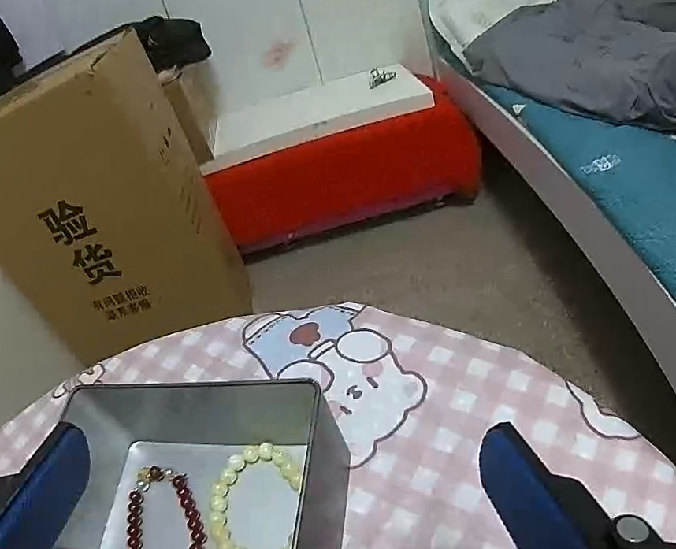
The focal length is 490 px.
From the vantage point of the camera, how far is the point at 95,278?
98.2 cm

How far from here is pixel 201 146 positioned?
125.3 centimetres

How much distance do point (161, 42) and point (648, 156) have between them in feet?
3.757

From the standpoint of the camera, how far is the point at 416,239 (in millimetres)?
1430

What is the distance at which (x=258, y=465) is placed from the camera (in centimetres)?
24.8

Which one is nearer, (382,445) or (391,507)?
(391,507)

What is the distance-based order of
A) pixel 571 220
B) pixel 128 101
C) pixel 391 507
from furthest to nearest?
pixel 571 220 > pixel 128 101 > pixel 391 507

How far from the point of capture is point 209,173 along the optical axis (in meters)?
1.268

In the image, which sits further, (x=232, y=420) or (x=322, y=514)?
(x=232, y=420)

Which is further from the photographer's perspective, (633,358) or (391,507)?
(633,358)

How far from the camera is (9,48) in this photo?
40.82 inches

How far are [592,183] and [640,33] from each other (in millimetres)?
535

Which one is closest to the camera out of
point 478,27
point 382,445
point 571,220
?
point 382,445

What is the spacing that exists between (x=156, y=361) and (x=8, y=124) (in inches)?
27.11

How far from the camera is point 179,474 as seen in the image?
253mm

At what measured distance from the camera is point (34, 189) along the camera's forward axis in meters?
0.810

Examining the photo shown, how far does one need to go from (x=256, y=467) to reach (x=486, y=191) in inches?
56.00

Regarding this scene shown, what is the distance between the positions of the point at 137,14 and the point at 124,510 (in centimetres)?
143.8

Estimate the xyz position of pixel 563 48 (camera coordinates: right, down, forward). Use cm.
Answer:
(57.6, -56.0, 102.9)

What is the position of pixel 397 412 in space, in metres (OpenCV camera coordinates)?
(0.033, 0.074, 0.257)

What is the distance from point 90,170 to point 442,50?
1091 mm

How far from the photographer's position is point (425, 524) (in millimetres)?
210

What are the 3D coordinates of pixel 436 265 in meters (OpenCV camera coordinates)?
(0.273, -0.025, 1.339)
